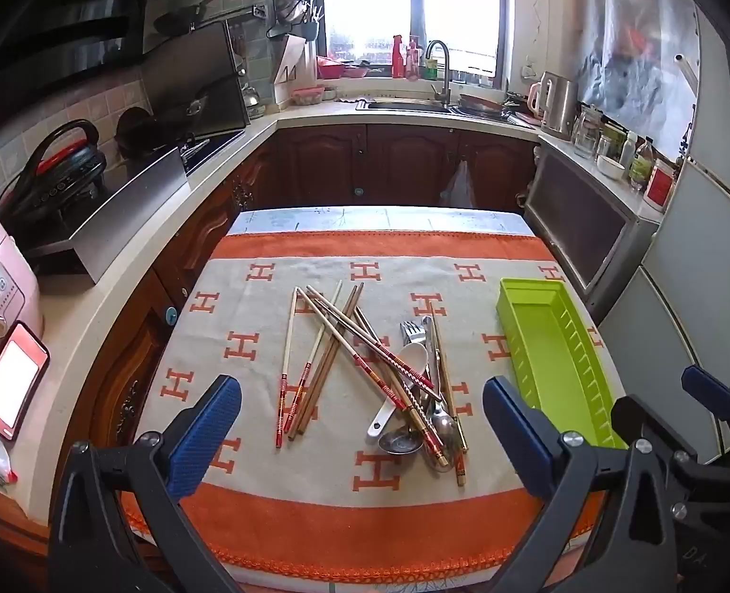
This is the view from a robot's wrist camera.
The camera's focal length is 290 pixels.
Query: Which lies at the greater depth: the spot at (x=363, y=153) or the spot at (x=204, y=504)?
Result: Farther: the spot at (x=363, y=153)
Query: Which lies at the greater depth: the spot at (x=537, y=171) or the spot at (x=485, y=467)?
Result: Farther: the spot at (x=537, y=171)
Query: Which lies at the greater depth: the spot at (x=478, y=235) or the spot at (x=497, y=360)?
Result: Farther: the spot at (x=478, y=235)
